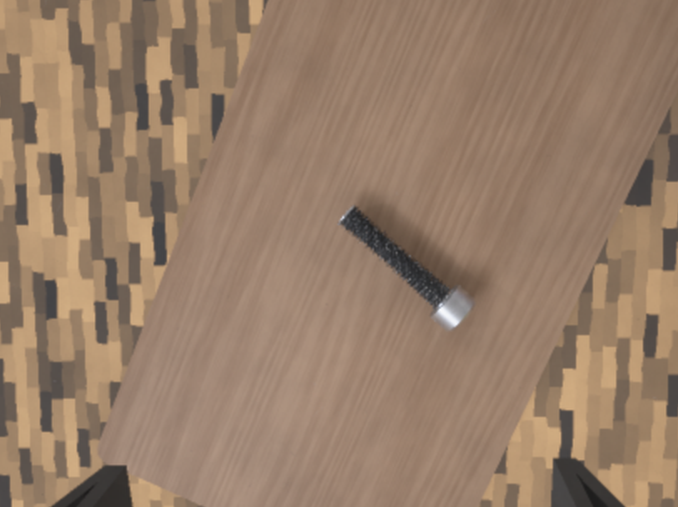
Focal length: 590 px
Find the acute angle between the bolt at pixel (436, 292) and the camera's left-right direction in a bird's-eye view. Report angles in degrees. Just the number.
41
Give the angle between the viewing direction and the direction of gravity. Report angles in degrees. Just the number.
11
